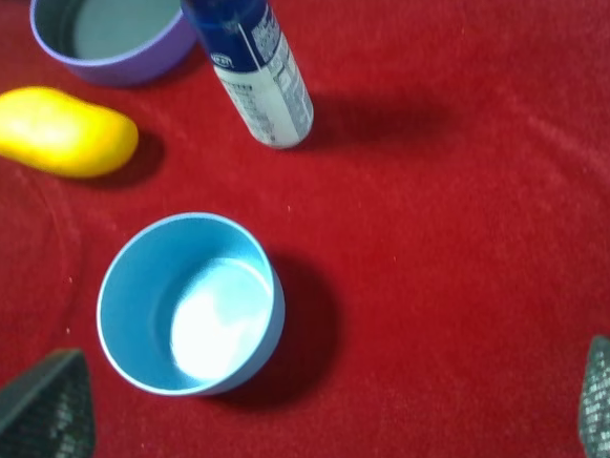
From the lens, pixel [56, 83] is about 54.8cm away.
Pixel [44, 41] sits 52.1cm from the camera.
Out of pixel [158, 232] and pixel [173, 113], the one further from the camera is pixel [173, 113].
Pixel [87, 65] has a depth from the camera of 49.8cm.
